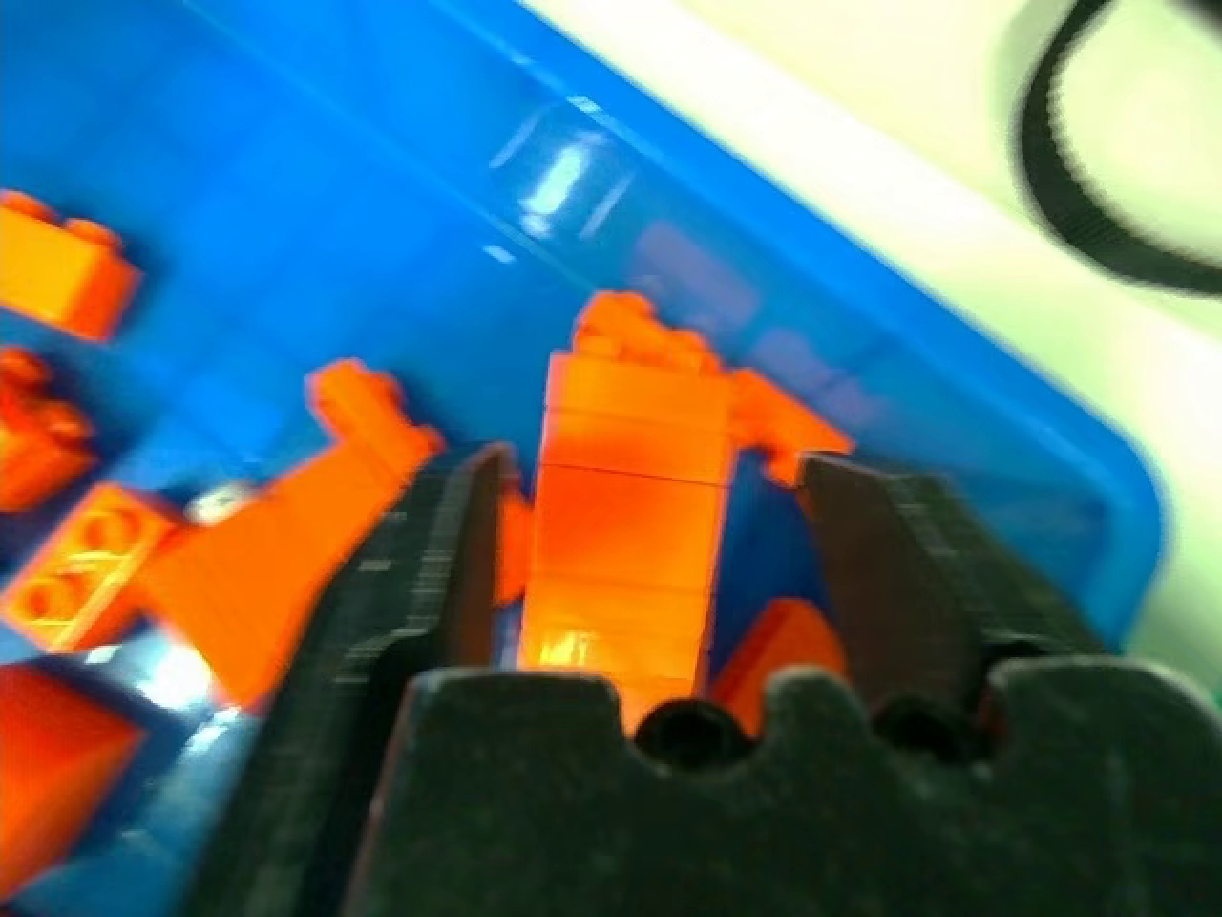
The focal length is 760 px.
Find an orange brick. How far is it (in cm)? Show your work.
Position in the image: (69, 600)
Endpoints: (52, 536), (137, 607)
Size in the image = √((137 − 52)² + (607 − 536)²) = 111 px
Actual size ≈ 2.0 cm
Distance = focal length × actual size / size in the image = 760 × 2.0 / 111 = 13.7 cm
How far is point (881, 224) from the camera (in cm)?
19.5
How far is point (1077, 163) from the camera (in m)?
0.204
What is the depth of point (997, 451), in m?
0.136
